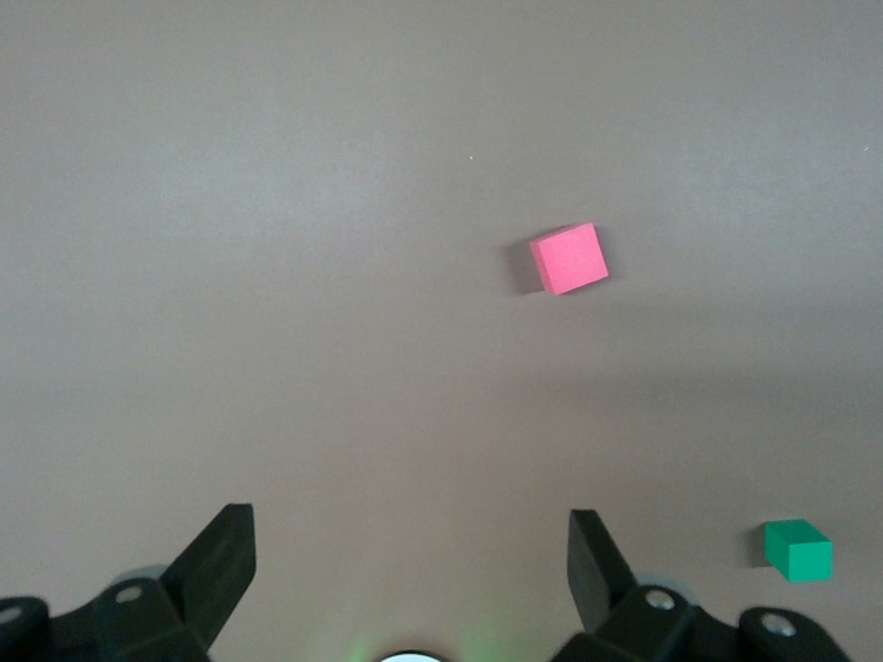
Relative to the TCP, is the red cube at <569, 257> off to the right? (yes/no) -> Yes
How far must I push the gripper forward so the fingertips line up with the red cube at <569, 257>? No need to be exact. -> 41 centimeters more.
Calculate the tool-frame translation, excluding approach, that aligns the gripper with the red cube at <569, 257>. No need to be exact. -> You'd move 14 centimeters right and 11 centimeters up.
